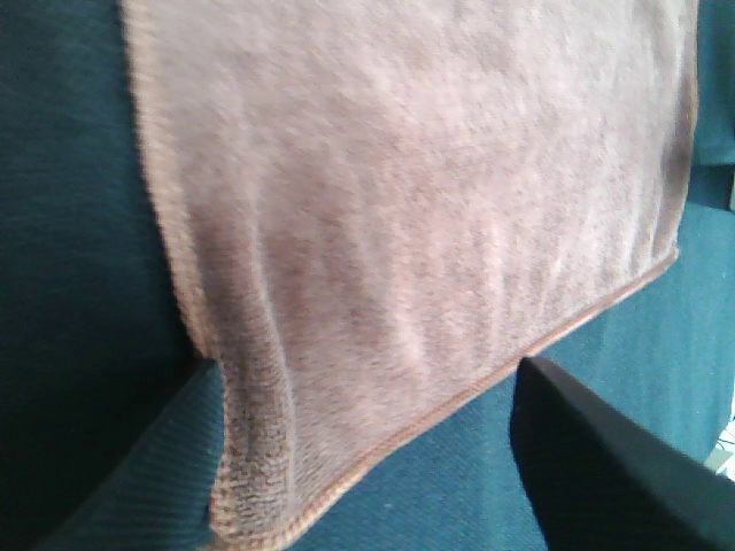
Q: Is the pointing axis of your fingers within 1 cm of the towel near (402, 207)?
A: no
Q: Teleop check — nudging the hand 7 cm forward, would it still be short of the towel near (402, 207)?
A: no
